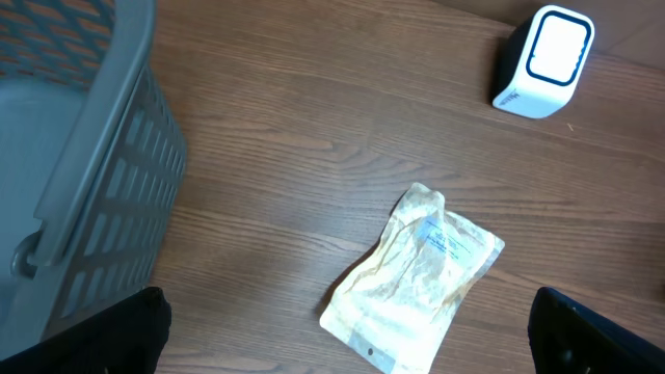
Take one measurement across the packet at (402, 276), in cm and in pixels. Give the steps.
Actual size ≈ 12.5 cm
Endpoints: (372, 254), (455, 314)
Size in the image = sqrt((455 - 372)^2 + (314 - 254)^2) = 102 px
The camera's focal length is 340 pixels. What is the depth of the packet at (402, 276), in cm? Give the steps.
Distance = focal length * actual size / size in the image = 340 * 12.5 / 102 = 41.7 cm
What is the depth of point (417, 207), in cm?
44.6
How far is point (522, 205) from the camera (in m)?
0.484
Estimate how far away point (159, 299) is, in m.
0.093
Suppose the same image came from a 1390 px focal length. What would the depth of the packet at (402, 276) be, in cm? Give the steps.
Distance = focal length * actual size / size in the image = 1390 * 12.5 / 102 = 170.3 cm
